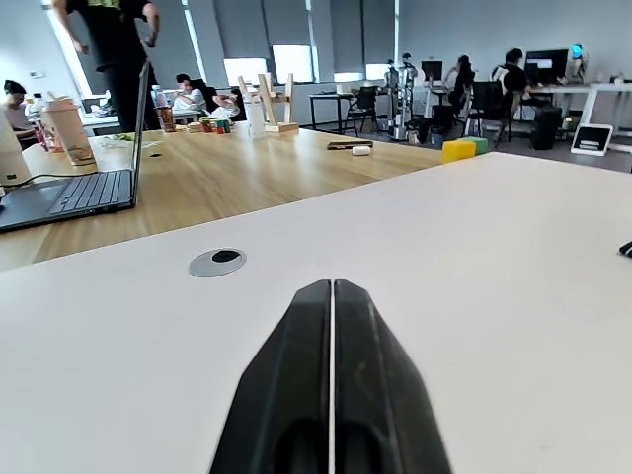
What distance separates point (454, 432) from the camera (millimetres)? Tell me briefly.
Depth: 158 millimetres.
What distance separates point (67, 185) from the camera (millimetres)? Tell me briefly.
Depth: 606 millimetres.
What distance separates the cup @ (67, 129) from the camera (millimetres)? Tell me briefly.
Depth: 818 millimetres.
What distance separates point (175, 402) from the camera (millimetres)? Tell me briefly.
Depth: 184 millimetres.
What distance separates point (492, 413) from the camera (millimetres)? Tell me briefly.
Depth: 165 millimetres.
